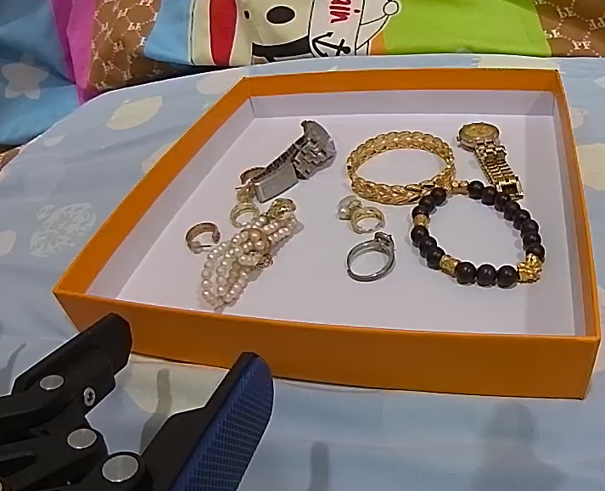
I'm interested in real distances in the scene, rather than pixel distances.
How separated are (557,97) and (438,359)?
0.19m

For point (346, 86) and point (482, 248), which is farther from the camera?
point (346, 86)

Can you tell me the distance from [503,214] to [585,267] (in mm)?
70

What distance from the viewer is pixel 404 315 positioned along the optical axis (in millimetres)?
195

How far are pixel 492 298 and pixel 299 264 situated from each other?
0.09m

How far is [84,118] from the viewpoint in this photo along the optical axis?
0.45 metres

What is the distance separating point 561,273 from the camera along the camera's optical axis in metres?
0.19

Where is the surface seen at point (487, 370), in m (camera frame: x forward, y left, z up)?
(0.148, -0.054, -0.038)

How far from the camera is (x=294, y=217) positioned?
25.4 cm

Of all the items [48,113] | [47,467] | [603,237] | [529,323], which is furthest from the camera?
[48,113]

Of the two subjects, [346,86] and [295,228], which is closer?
[295,228]

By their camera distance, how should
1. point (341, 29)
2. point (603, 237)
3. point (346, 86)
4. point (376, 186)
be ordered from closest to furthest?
point (603, 237), point (376, 186), point (346, 86), point (341, 29)

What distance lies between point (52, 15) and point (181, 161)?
0.46 m

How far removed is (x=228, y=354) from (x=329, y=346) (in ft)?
0.14

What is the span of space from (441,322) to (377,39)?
345 mm

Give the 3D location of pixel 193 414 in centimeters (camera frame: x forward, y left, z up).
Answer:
(9.6, 2.2, -3.2)

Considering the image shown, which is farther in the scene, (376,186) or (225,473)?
(376,186)

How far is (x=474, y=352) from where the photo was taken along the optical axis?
14.5cm

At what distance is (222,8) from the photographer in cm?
50.0

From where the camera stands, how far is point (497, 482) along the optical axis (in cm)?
13.5

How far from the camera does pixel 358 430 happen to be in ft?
0.53

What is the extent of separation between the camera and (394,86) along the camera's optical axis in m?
0.31

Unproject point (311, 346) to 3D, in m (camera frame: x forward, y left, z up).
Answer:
(0.165, -0.002, -0.032)
